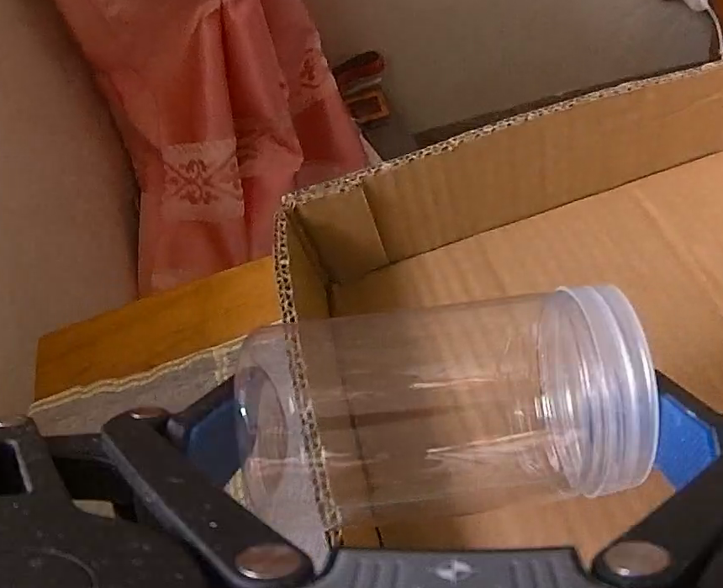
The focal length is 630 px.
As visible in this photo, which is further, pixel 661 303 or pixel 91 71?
pixel 91 71

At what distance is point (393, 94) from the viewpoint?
102.1 centimetres

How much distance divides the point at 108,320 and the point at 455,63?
0.815 m

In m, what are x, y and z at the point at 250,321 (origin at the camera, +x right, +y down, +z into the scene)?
(-0.059, 0.015, 0.326)

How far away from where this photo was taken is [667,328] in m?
0.248

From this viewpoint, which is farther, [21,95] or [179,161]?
[179,161]

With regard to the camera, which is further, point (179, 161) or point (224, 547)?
point (179, 161)

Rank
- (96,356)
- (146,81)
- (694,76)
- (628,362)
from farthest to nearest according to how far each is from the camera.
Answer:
(146,81) → (96,356) → (694,76) → (628,362)

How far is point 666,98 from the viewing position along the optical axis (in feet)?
0.859

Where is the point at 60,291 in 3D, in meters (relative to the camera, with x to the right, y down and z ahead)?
(-0.261, 0.003, 0.497)

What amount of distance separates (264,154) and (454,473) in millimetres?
574

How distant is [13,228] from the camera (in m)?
0.447

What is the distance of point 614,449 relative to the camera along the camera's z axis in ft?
0.399

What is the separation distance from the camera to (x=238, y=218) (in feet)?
2.072

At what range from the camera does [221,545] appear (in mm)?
69

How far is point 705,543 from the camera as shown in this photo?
0.060 meters

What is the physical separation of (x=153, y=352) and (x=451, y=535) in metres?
0.192

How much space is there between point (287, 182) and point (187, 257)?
0.134 meters

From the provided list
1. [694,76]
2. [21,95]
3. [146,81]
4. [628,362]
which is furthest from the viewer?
[146,81]

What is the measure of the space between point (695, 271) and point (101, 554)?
273 millimetres

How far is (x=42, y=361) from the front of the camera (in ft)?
1.156

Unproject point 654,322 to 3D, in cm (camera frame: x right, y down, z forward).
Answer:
(12.7, 1.5, 25.2)

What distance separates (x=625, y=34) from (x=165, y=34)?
32.20 inches
